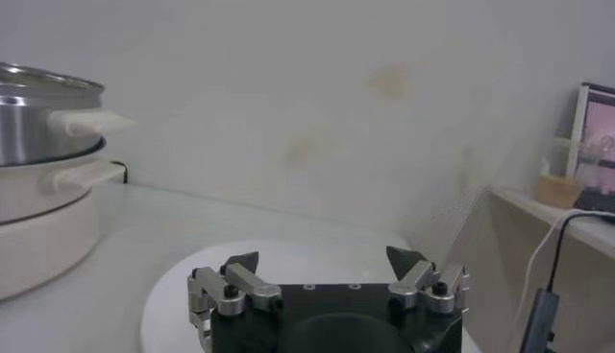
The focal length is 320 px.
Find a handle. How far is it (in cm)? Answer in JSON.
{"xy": [82, 123], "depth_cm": 31.7}
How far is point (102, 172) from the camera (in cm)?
36.6
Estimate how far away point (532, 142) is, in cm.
68.9
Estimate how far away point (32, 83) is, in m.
0.454
